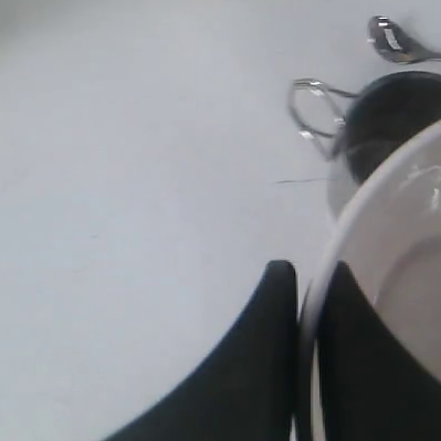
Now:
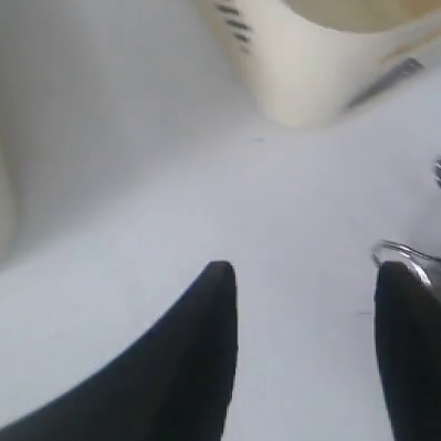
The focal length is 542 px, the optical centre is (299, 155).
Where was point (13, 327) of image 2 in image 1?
out of view
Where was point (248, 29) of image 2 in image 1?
out of view
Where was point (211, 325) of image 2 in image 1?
on the gripper
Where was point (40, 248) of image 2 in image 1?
out of view
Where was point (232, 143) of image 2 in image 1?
out of view
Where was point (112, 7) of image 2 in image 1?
out of view
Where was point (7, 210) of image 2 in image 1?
out of view
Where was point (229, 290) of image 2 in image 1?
on the gripper
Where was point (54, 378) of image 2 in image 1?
out of view
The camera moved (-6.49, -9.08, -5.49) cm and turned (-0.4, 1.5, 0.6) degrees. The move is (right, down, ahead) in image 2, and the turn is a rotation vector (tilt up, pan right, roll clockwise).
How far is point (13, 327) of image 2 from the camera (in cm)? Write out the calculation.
Match in image 1: out of view, so can't triangulate
Depth by eye ≈ 32.3 cm
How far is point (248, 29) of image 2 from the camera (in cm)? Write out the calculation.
Match in image 1: out of view, so can't triangulate
Depth by eye ≈ 32.5 cm
